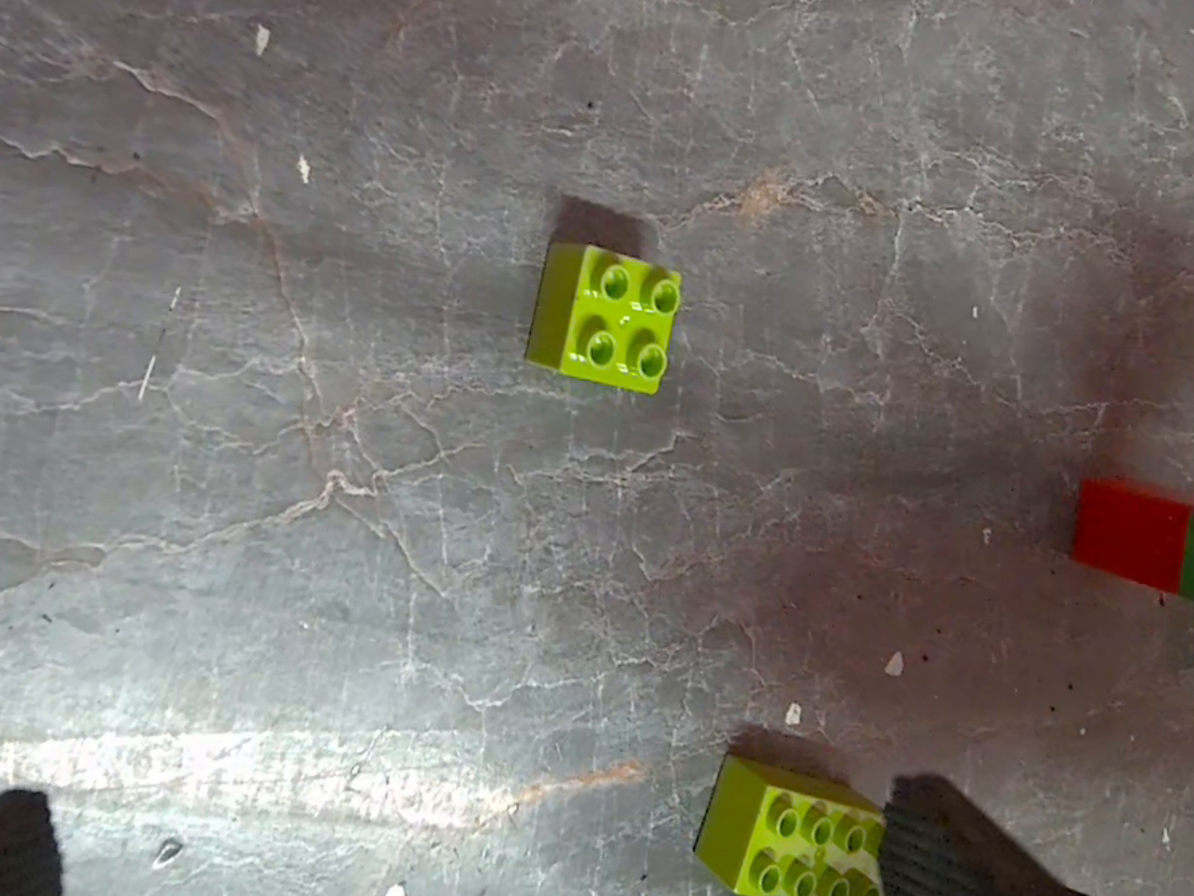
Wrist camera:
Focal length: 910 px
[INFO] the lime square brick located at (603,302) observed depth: 23.1 cm
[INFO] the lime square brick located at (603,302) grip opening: 3.6 cm
